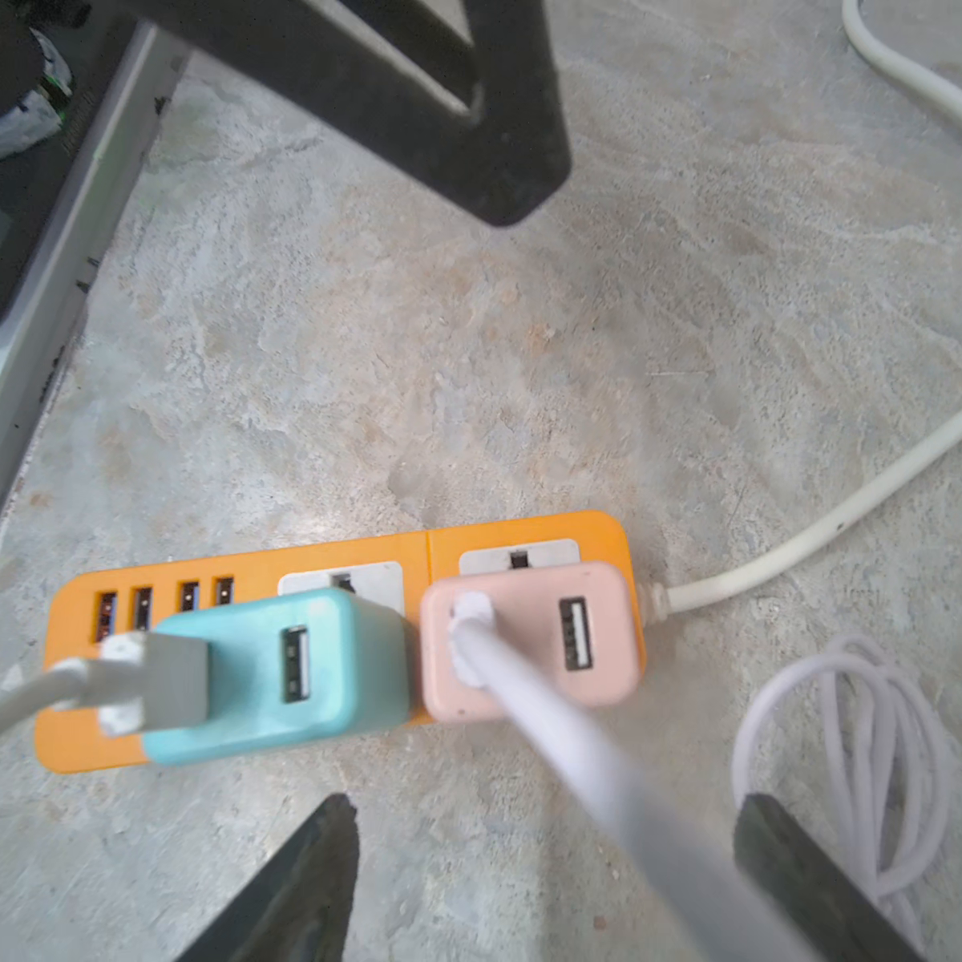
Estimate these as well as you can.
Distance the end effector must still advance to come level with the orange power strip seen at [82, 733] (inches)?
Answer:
1.5in from the fingertips.
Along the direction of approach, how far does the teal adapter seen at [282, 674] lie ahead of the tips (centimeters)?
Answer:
Roughly 1.6cm.
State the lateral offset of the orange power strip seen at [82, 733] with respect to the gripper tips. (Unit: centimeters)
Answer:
Roughly 12.0cm left.
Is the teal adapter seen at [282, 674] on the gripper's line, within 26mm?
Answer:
No
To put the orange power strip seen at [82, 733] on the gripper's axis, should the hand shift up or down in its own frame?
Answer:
Go down.
